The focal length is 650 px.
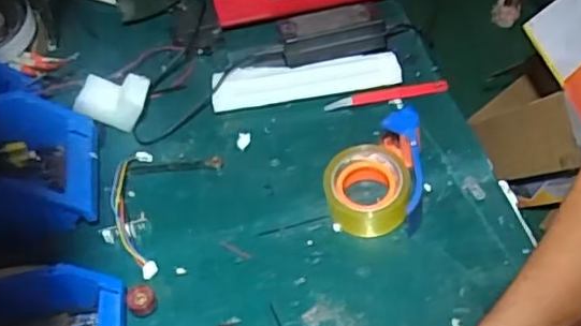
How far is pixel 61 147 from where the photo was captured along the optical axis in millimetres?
858

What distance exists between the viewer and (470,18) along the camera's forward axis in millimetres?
2121

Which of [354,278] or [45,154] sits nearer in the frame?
[354,278]

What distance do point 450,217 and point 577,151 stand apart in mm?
647

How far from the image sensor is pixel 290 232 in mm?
775

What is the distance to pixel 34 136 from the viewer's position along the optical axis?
847 mm

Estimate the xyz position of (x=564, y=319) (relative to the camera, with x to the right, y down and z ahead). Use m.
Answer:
(0.209, 0.119, 0.488)

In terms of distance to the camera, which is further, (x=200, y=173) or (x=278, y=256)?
(x=200, y=173)

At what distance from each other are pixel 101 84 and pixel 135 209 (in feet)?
0.628

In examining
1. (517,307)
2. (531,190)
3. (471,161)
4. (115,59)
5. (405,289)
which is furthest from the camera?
(531,190)

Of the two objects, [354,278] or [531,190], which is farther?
[531,190]

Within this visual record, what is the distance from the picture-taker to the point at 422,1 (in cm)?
206.7

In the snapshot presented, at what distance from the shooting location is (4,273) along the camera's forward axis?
702 millimetres

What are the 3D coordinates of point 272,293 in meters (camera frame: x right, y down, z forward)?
(-0.020, 0.145, 0.726)

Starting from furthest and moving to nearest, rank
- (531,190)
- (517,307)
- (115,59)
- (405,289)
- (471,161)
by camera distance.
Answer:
(531,190), (115,59), (471,161), (405,289), (517,307)

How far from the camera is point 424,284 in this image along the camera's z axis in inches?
27.81

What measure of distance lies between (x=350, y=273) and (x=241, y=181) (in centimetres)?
18.7

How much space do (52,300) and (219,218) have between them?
20.5cm

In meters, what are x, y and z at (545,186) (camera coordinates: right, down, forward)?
(0.590, 0.054, 1.486)

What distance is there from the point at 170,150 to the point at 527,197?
1.008 metres

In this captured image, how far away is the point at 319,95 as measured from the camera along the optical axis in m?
0.897

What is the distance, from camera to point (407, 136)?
0.759 m

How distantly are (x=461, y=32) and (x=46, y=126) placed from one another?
5.128 ft
